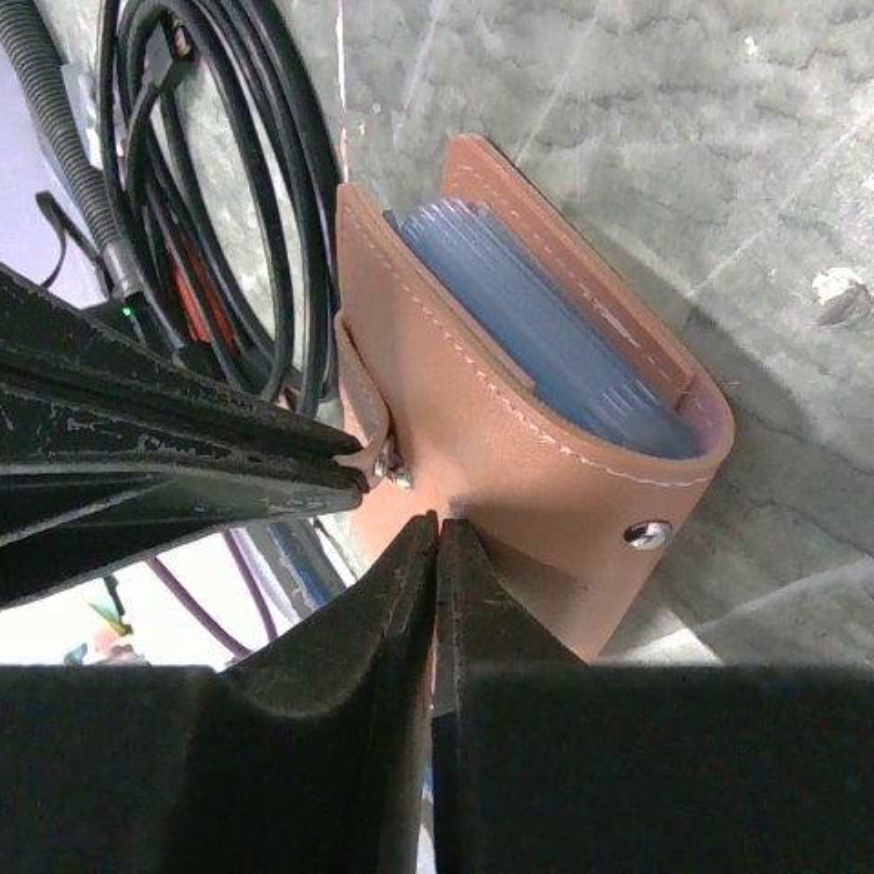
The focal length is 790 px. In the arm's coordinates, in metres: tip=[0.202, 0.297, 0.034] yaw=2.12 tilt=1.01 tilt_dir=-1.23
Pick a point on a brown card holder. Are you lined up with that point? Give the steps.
Brown card holder: at (474, 456)
Where the gripper would land if lowered vertically: (537, 487)
Error right in the picture ≈ 0.011 m, after correcting for the viewing angle (in raw pixels, the point is left of the landing spot)
Error up in the picture ≈ 0.027 m
Picture right, in the arm's axes = (cos(yaw), sin(yaw)) = (cos(2.12), sin(2.12)) = (-0.522, 0.853)
Picture up, in the arm's axes = (-sin(yaw), cos(yaw)) = (-0.853, -0.522)
Move = error right · picture right + error up · picture up = 0.011 · (-0.522, 0.853) + 0.027 · (-0.853, -0.522) = (-0.029, -0.005) m
Target = tip + move = (0.202, 0.297) + (-0.029, -0.005) = (0.173, 0.292) m
Distance to move = √((-0.029)² + (-0.005)²) = 0.029 m
Lined up (within 0.02 m)? 0.029 ≥ 0.02, so no
